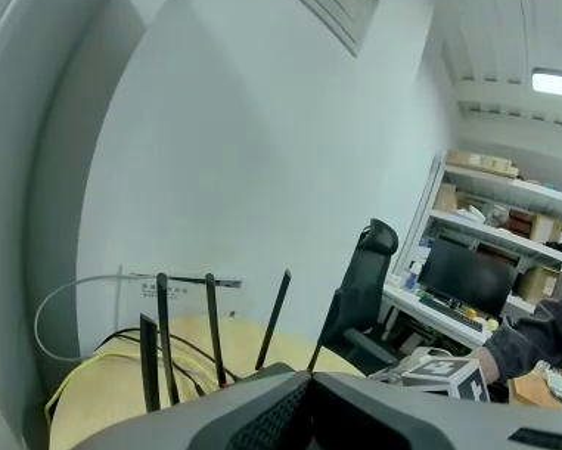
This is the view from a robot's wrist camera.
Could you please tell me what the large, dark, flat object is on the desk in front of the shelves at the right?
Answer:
A computer monitor
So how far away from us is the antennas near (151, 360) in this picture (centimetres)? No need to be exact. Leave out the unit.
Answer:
14
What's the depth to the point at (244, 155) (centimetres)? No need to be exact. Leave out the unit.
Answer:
55
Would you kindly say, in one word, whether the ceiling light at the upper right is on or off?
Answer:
On
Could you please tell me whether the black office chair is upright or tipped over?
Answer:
The black office chair is upright.
